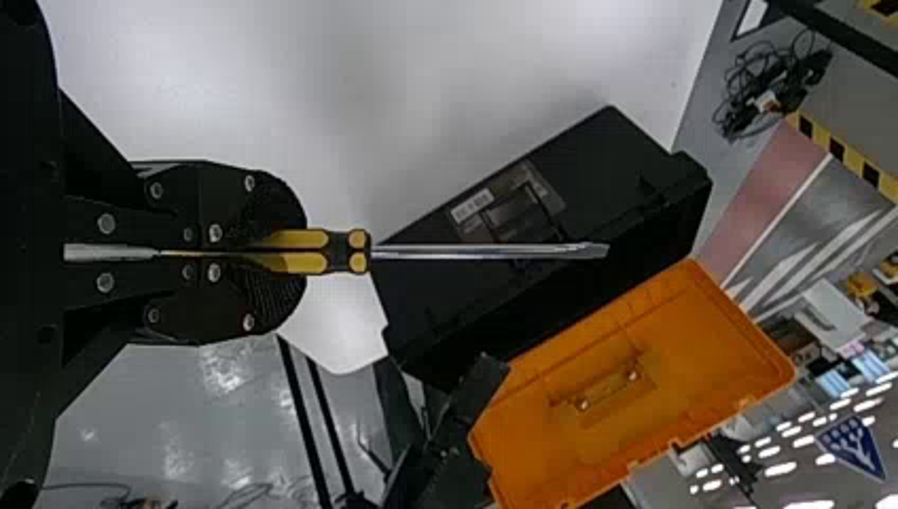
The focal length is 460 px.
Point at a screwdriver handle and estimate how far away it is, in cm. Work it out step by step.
Position in the image: (301, 251)
Opposite edges: (309, 230), (309, 274)
Apparent span = 274 - 230 = 44 px
Real span: about 1.6 cm
Depth = focal length * real span / apparent span = 460 * 1.6 / 44 = 16.7 cm
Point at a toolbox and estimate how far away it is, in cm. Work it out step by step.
Position in the image: (600, 187)
Opposite edges: (385, 336), (688, 156)
Apparent span = sqrt((688 - 385)^2 + (336 - 156)^2) = 352 px
Real span: about 34.4 cm
Depth = focal length * real span / apparent span = 460 * 34.4 / 352 = 45.0 cm
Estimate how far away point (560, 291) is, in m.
0.605
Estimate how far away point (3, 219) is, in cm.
9.4
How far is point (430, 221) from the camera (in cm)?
51.6
